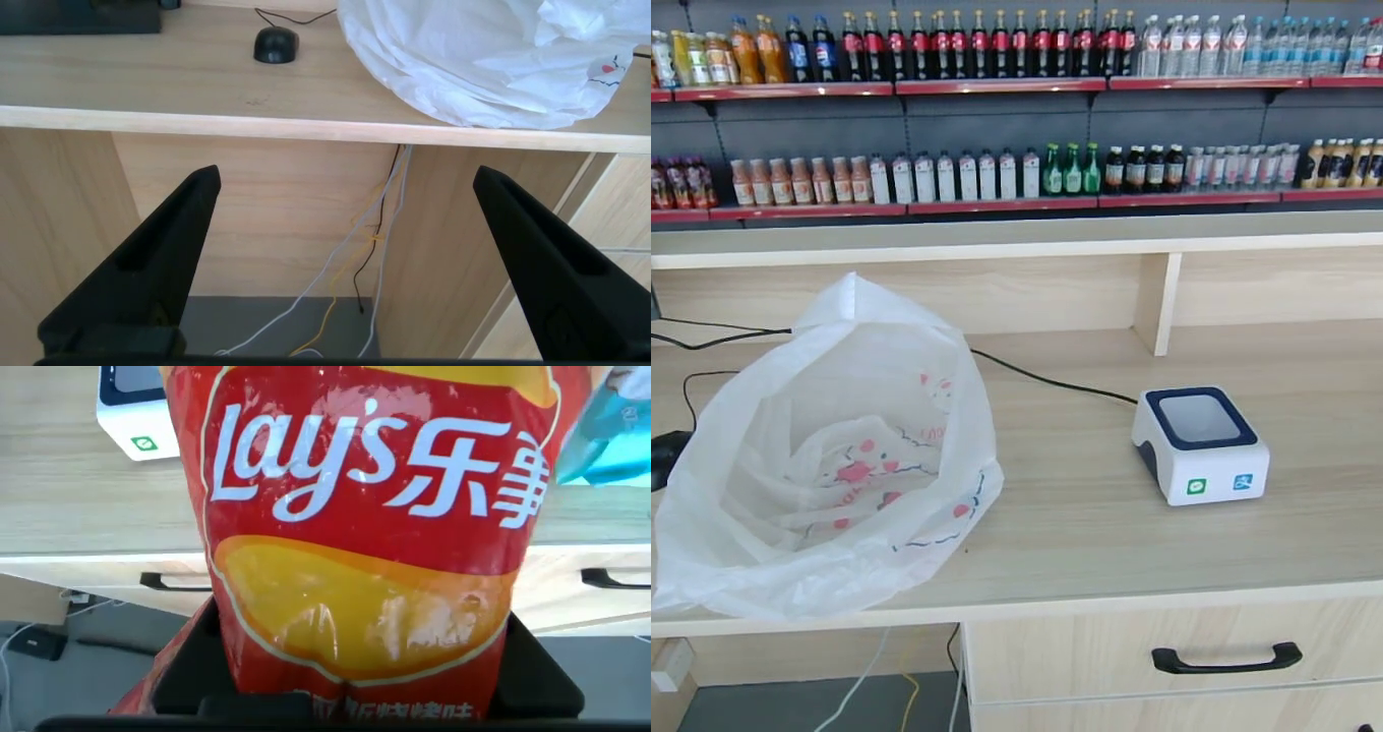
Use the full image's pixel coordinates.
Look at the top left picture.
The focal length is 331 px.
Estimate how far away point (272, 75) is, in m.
0.36
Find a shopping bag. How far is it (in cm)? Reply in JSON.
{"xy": [499, 51], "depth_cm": 23.3}
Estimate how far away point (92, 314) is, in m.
0.07
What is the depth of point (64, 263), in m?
0.62
